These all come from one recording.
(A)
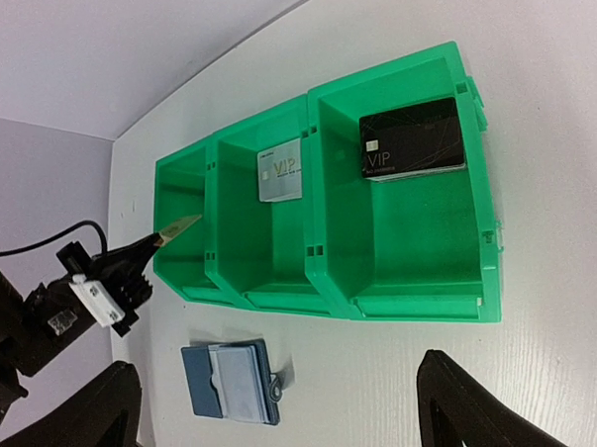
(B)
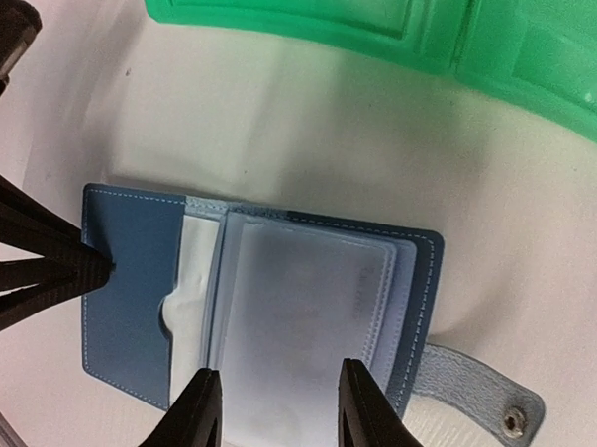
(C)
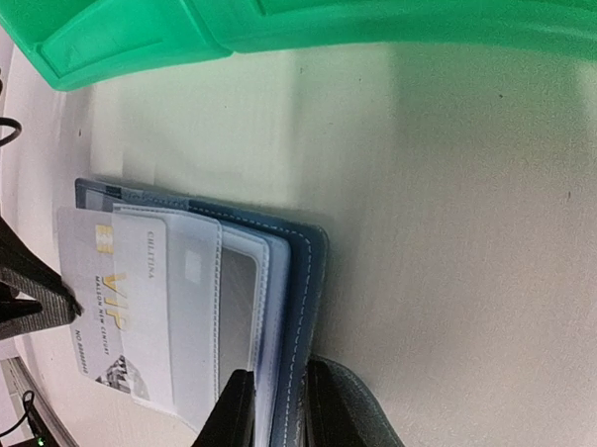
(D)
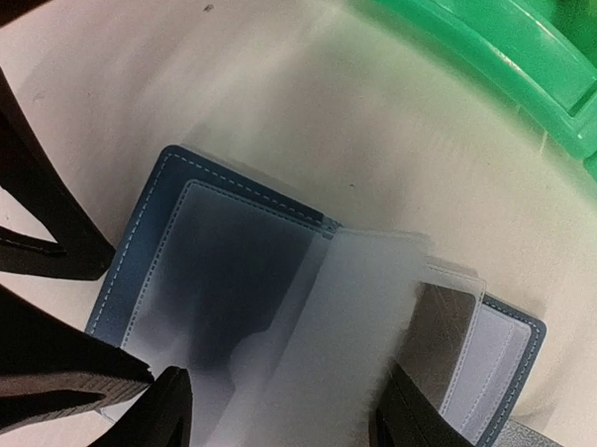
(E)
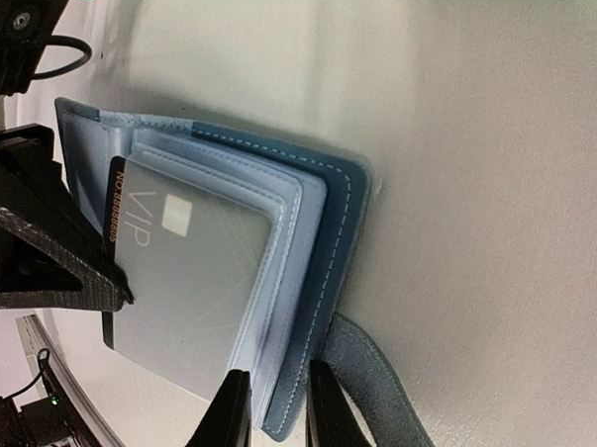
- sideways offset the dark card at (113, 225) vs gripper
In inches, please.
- 2.0 inches to the left
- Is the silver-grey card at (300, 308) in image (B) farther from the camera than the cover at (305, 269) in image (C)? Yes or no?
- Yes
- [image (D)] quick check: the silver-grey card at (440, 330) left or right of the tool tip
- Right
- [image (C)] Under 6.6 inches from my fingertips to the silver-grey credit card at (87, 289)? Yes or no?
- Yes
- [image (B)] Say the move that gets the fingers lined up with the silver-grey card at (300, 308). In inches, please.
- 0.4 inches to the right, then 0.2 inches up
